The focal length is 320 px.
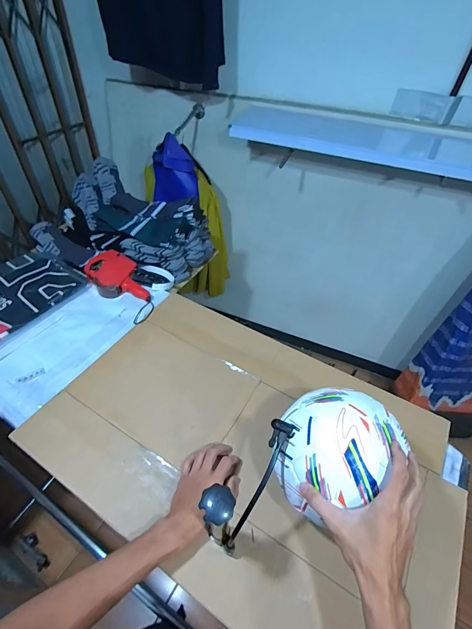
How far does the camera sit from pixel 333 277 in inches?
72.27

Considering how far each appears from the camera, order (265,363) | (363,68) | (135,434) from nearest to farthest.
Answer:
(135,434), (265,363), (363,68)

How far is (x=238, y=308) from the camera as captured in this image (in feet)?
6.74

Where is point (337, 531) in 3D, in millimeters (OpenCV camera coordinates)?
(129, 276, 412)

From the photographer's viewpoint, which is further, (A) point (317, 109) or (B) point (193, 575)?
(A) point (317, 109)

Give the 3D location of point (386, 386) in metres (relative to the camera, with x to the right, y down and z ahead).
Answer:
(0.843, 0.403, 1.813)

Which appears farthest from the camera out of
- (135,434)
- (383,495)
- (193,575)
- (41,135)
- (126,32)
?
(41,135)

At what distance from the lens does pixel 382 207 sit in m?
1.55

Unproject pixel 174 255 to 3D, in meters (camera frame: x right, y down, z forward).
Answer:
(-0.211, -0.204, 1.119)

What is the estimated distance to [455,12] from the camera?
1.16 metres

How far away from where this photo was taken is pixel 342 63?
143.3 cm

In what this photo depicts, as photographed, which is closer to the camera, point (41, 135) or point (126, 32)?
point (126, 32)

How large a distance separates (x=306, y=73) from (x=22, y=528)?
2311 millimetres

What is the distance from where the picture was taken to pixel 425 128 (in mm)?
1326

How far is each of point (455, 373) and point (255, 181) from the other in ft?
4.39

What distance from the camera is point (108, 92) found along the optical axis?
5.806ft

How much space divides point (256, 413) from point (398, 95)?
138.6 centimetres

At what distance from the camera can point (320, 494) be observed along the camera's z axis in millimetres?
434

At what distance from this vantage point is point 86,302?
36.16 inches

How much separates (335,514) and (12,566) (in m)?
1.50

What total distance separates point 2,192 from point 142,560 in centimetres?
198.4

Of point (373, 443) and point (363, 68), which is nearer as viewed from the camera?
point (373, 443)

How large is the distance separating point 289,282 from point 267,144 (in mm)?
744
